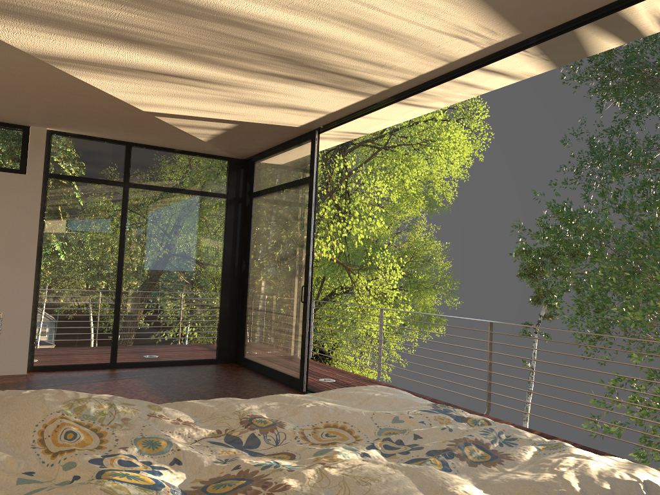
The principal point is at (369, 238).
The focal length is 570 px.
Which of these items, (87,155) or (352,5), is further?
(87,155)

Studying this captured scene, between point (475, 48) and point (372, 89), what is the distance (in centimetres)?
97

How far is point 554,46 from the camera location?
137 inches

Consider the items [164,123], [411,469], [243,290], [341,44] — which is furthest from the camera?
[243,290]

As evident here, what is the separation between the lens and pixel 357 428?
1.90 meters

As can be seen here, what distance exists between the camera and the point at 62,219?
19.5 feet

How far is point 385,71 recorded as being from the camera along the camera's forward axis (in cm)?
366

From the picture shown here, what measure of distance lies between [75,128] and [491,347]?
14.7ft

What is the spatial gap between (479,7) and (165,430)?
2.25 m

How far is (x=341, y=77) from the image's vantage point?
372 cm

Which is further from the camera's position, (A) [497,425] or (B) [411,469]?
(A) [497,425]

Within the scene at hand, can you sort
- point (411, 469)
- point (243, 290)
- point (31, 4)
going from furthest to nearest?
point (243, 290) → point (31, 4) → point (411, 469)

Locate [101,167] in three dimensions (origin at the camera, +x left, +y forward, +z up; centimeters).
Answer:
(291, 617, 78)

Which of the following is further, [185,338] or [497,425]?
[185,338]

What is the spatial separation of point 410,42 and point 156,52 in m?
1.34

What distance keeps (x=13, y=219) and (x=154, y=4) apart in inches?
168

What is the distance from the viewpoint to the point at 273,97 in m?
4.07

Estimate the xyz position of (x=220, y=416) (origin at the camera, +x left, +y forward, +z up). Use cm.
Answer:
(50, 190, -59)

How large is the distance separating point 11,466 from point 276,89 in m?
3.01

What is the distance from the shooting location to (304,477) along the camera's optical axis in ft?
4.20

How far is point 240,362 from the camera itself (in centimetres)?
669

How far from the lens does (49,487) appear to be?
46.1 inches

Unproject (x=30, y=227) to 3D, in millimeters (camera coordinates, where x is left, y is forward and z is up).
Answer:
(3393, 5698, 118)
